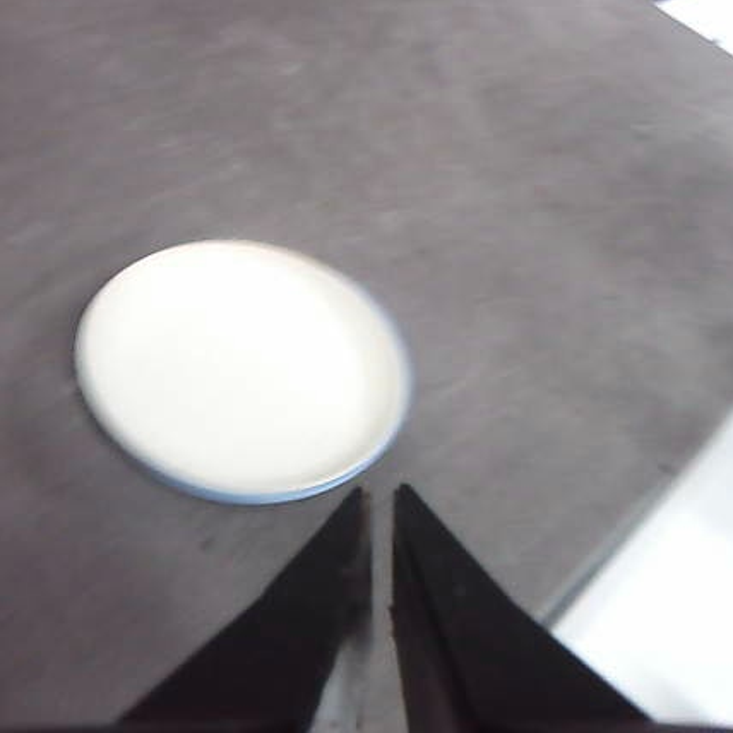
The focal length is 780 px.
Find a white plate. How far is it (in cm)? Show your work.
Location: (242, 369)
Opposite edges: (94, 297), (388, 444)
Apparent span = sqrt((388 - 94)^2 + (444 - 297)^2) = 329 px
True span: about 21.9 cm
Depth = focal length * true span / apparent span = 780 * 21.9 / 329 = 51.9 cm
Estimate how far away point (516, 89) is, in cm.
83.2
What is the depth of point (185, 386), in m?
0.501
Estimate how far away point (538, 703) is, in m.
0.069
